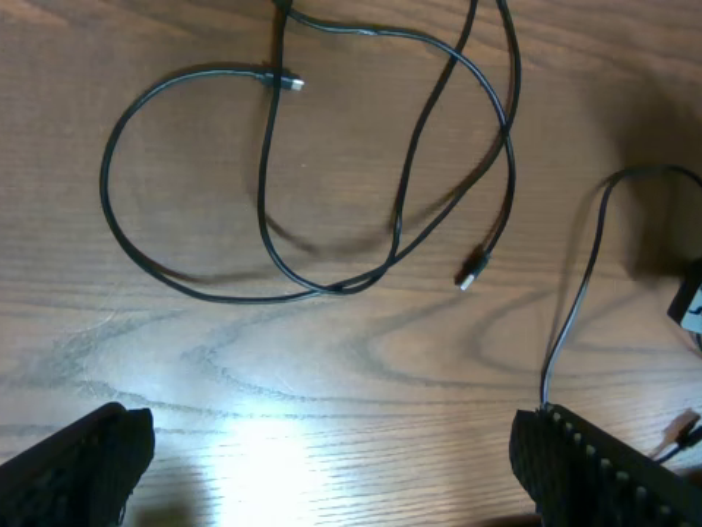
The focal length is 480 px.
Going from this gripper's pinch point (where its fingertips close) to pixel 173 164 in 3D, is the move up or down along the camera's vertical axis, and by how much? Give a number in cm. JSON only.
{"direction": "up", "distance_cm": 9.9}

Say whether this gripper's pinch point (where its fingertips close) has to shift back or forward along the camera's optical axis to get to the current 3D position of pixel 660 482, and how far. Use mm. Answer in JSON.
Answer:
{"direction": "back", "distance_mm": 30}

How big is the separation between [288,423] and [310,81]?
0.809ft

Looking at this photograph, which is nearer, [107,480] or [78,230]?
[107,480]

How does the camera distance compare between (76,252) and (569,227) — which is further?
(569,227)

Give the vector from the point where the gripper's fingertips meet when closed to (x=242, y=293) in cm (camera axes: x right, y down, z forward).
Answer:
(-7.2, -1.3, 23.5)

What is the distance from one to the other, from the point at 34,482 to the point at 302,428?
0.993 feet

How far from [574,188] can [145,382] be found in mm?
369

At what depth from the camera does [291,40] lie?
1.070 ft

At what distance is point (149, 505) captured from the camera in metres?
0.32

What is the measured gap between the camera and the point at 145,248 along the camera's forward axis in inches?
12.14

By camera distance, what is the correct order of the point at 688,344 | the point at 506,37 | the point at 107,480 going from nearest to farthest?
the point at 107,480
the point at 506,37
the point at 688,344

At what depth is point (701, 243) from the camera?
45.4cm

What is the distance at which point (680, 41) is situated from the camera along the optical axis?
428 mm

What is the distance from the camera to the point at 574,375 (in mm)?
422

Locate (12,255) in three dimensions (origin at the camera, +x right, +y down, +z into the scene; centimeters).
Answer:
(-21.0, -0.5, 28.5)

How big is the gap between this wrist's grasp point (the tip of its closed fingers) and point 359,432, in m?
0.29

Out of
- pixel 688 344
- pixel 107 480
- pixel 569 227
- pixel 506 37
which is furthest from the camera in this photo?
pixel 688 344

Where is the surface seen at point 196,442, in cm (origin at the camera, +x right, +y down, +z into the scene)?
(-10.8, 12.6, 32.9)

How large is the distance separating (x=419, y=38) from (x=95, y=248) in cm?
27.1

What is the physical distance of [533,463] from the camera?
97mm

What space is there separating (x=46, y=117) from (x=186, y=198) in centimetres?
9.6

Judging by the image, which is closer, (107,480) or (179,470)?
(107,480)

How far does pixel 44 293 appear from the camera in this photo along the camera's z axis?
29.2cm

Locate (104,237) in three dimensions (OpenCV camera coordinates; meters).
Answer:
(-0.159, -0.017, 0.300)

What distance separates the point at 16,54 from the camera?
0.911 ft

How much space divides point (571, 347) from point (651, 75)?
0.816 ft
